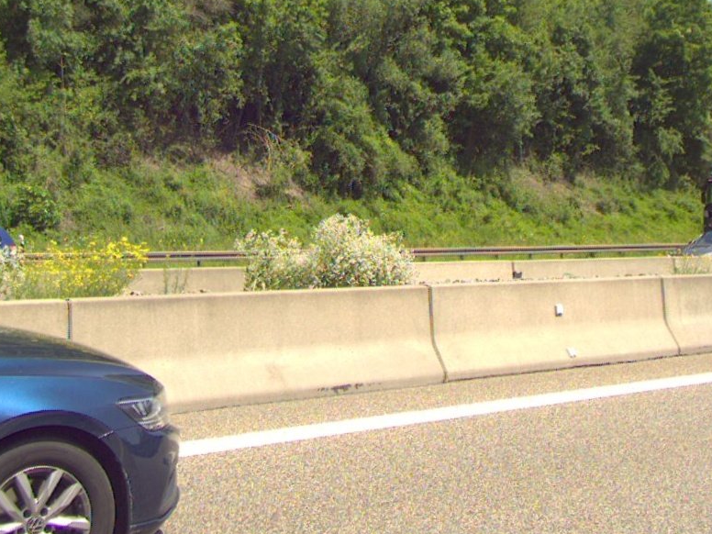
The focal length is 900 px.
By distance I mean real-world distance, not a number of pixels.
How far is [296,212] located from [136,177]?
7.12 metres

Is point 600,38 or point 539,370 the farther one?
point 600,38

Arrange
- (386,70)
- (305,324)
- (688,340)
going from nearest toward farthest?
1. (305,324)
2. (688,340)
3. (386,70)

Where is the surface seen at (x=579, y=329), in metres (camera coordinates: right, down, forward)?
(2.23, 0.60, 9.78)

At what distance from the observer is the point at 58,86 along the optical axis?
117 feet

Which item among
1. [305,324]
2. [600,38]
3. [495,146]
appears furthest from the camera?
[600,38]

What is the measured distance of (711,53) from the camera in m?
59.7

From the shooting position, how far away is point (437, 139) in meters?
49.2

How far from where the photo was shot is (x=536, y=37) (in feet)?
174

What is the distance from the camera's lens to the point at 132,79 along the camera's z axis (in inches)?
1467

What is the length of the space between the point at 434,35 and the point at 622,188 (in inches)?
667

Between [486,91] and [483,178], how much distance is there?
4437 millimetres

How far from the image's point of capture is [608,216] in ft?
169

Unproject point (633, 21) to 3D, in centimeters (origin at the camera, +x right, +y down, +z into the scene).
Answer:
(1825, -1584, 6329)

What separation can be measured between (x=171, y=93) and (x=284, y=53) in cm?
679

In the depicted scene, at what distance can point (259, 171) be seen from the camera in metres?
41.8

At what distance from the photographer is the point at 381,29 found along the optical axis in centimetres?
4722

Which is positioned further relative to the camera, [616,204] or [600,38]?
[600,38]

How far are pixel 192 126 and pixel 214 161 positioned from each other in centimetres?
320

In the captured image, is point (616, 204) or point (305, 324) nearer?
point (305, 324)

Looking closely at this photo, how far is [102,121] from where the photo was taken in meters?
36.8

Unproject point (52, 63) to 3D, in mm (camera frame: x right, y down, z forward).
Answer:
(-13154, -8495, 37476)

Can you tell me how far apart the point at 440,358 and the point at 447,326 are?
1.25ft
